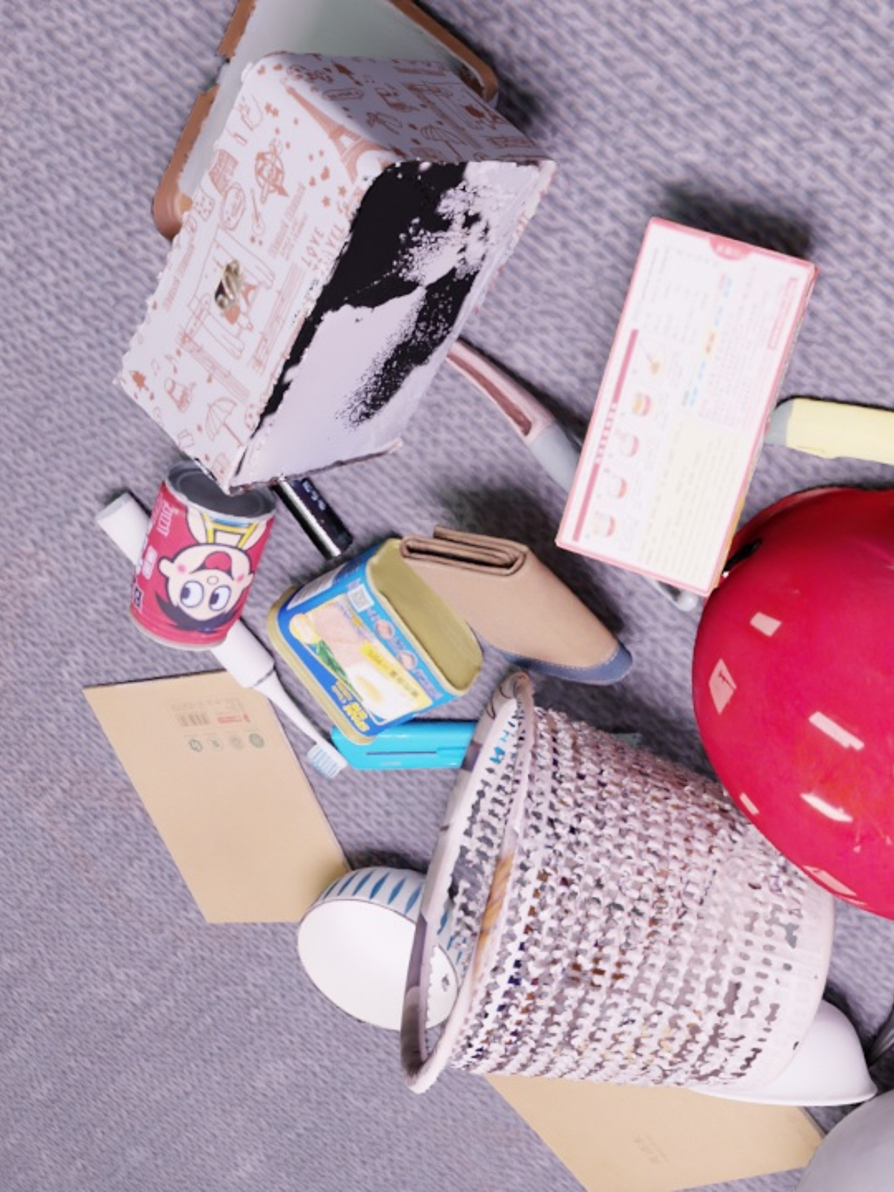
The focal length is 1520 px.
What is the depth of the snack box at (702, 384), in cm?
69.2
